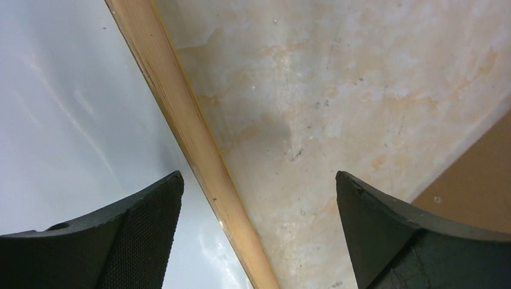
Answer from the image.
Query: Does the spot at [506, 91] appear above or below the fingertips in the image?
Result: In the image, the spot at [506, 91] is above the fingertips.
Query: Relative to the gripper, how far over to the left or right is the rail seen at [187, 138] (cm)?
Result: Best guess: 4.2 centimeters to the left.
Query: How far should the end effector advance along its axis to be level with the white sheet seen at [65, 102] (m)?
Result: Estimated 0.018 meters.
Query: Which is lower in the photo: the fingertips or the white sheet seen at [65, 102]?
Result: In the photo, the fingertips appear lower than the white sheet seen at [65, 102].
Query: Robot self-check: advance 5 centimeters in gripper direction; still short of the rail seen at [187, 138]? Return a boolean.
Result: false
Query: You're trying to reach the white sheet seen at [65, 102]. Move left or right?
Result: Left, no doubt.
